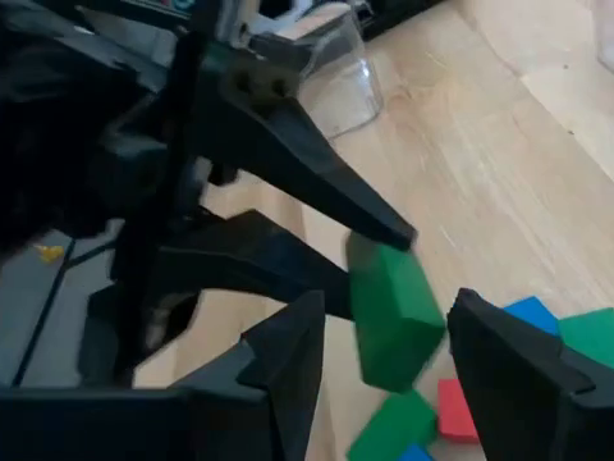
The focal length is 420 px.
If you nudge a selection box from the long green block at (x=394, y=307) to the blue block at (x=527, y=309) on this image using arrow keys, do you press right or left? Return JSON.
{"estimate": "right"}
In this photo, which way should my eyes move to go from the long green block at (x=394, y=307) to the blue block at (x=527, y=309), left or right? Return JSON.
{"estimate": "right"}
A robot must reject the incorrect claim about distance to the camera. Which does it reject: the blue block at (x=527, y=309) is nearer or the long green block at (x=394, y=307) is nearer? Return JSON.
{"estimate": "the blue block is nearer"}
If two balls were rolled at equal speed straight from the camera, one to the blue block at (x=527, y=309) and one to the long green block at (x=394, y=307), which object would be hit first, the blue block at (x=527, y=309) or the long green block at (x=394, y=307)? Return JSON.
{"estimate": "the long green block"}
